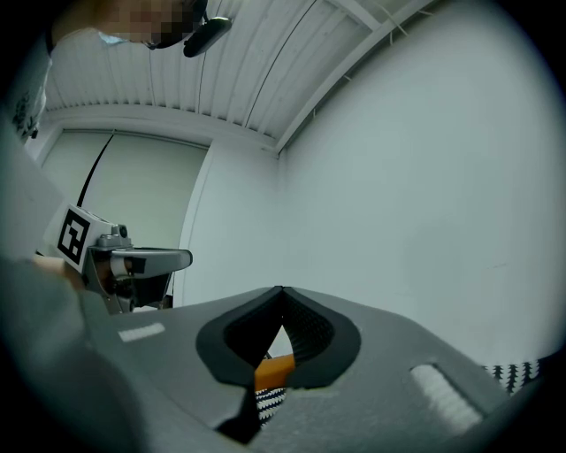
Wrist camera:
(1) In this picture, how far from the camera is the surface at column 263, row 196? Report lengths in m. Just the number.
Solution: 1.6
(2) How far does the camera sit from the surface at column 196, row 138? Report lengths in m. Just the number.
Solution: 1.4
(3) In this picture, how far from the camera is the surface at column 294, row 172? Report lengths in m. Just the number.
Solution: 1.5
